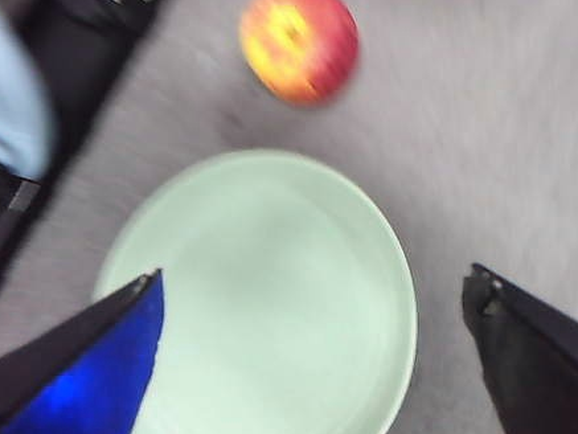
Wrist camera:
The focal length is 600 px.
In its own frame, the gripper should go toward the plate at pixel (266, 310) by 3.0 cm left and 14.4 cm down.
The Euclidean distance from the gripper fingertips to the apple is 25.0 cm.
